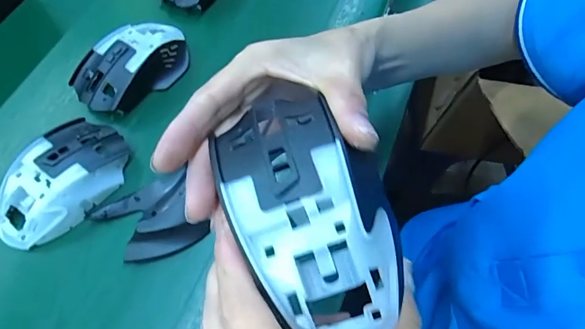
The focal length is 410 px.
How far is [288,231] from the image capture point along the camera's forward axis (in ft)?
0.517

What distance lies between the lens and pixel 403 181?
843 mm

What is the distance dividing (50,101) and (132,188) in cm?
13.5

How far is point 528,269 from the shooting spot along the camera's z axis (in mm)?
240

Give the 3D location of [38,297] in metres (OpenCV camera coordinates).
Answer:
(-0.190, 0.099, 0.304)

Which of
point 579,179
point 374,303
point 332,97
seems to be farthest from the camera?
point 579,179

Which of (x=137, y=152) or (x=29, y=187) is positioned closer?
(x=29, y=187)

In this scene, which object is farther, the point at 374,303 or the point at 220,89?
the point at 220,89

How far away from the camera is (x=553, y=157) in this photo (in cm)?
25.2

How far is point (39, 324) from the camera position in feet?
0.972

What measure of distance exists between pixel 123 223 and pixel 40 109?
6.08 inches

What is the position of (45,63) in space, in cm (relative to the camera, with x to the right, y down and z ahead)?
(-25.0, -10.2, 41.2)

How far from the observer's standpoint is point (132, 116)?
0.379m

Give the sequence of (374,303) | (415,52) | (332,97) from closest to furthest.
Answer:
(374,303)
(332,97)
(415,52)

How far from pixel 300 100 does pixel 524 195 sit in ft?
0.519

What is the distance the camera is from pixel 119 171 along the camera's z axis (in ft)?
1.129

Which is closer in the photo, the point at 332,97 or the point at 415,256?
the point at 332,97

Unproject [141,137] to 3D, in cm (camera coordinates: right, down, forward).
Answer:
(-13.7, -2.4, 37.0)

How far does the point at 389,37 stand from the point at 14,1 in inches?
15.96

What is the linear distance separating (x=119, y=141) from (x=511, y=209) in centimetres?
30.0

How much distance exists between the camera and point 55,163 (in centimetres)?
31.4

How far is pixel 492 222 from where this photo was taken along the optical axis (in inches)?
10.56
